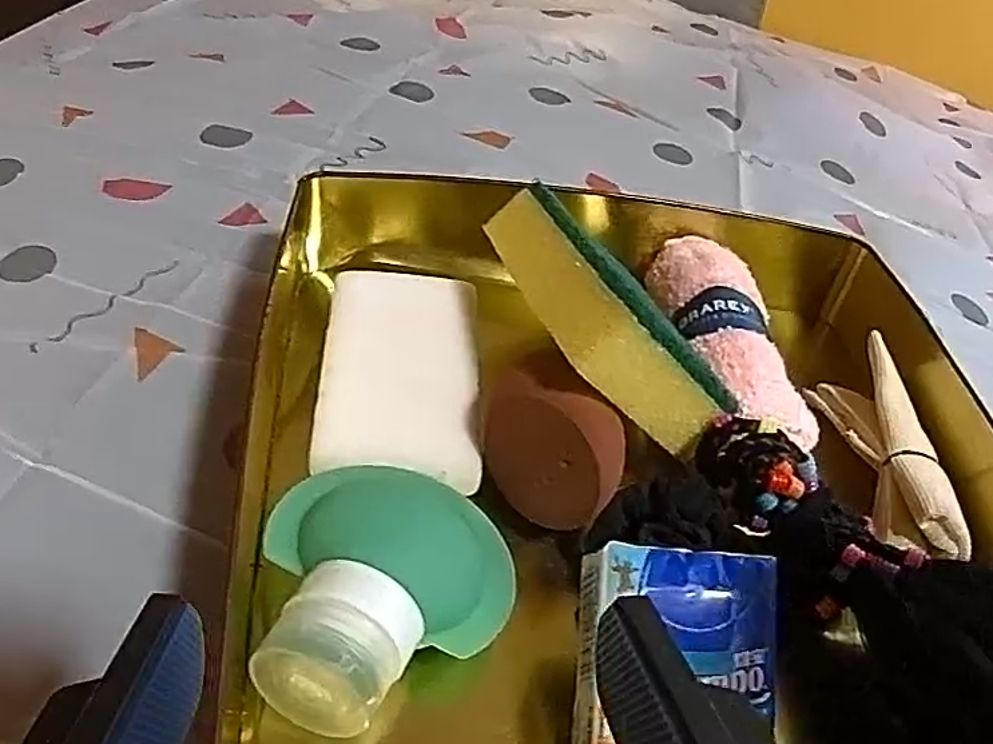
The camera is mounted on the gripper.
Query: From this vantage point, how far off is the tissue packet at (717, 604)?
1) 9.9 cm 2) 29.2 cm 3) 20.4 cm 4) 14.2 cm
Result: 3
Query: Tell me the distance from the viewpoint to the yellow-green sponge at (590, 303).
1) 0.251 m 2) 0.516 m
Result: 1
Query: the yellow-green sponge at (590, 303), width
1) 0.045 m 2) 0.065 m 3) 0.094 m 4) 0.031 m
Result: 4
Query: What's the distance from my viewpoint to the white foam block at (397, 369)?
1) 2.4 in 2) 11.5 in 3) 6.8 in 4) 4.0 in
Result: 2
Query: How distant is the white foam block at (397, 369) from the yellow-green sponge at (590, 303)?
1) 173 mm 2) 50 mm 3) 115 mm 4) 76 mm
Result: 4
